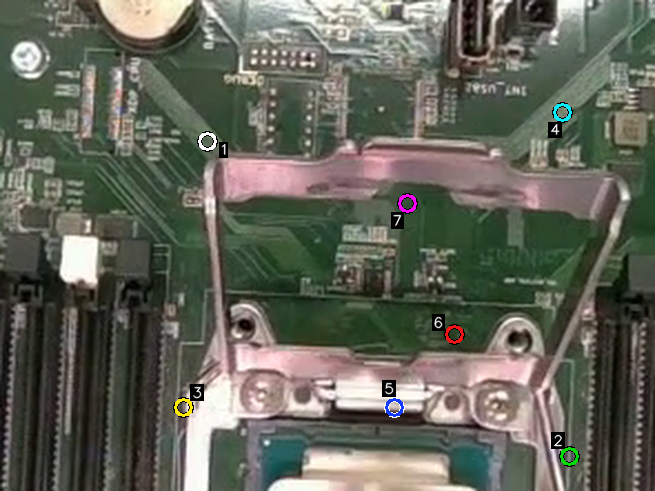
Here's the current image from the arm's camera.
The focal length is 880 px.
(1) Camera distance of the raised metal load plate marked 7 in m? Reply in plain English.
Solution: From the viewpoint of this photo, the raised metal load plate marked 7 is 0.180m away.
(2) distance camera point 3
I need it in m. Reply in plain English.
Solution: From where the picture was taken, point 3 is about 0.177m away.
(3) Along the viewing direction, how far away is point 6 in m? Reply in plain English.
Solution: The range from the camera to point 6 is 0.180m.
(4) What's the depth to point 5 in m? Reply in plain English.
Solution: The camera depth at point 5 is 0.175m.
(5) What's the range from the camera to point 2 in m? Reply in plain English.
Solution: In this image, the depth of point 2 is roughly 0.178m.
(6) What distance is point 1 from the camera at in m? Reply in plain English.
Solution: From the look of it, point 1 is 0.180m from the camera.
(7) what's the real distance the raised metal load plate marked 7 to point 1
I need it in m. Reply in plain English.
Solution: A straight line from the raised metal load plate marked 7 to point 1 would be 0.043m long.
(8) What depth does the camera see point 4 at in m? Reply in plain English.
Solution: The distance from the camera to point 4 comes out to 0.181m.
